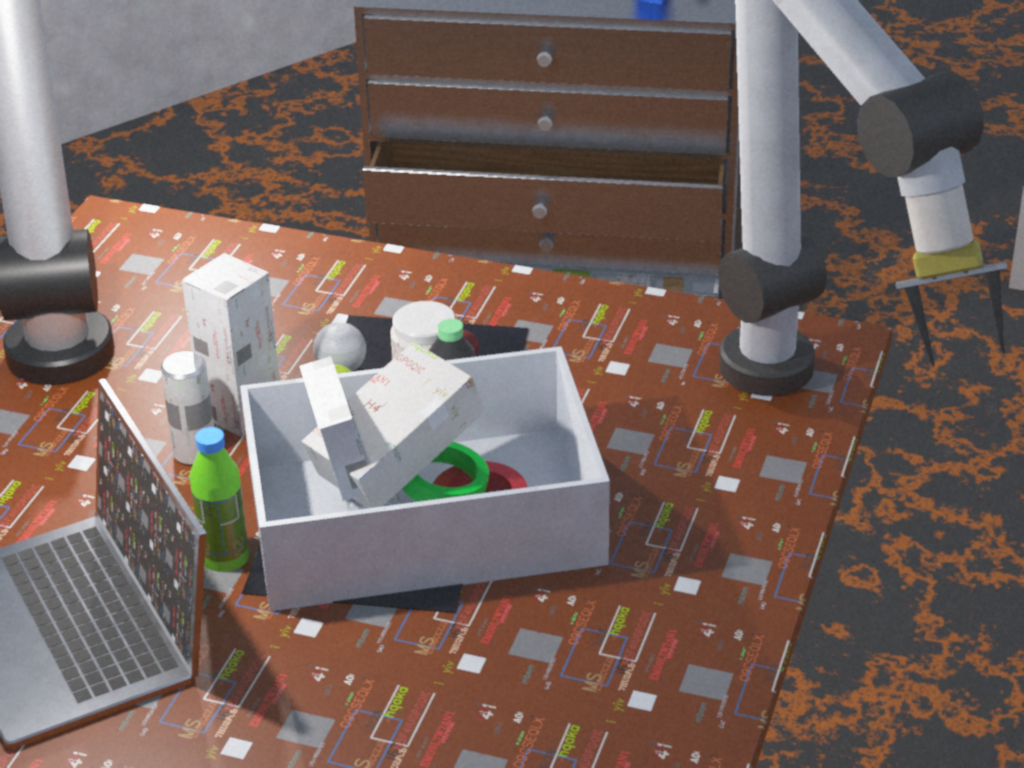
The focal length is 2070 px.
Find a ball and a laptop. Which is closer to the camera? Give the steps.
Ball: pixel (340, 345), depth ≈ 257.6 cm
Laptop: pixel (102, 596), depth ≈ 227.3 cm
Depths: 227.3 < 257.6
Answer: laptop
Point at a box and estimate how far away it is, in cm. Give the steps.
Location: (403, 422)
Edges: (364, 385), (432, 459)
Span in pixels = √((432 - 364)² + (459 - 385)²) = 100 px
Actual span ≈ 11.4 cm
Distance from the camera = focal length × actual span / span in pixels = 2070 × 11.4 / 100 = 236.0 cm
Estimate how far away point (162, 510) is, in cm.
216.4
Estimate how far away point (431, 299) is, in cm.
276.0
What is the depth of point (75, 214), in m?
2.954
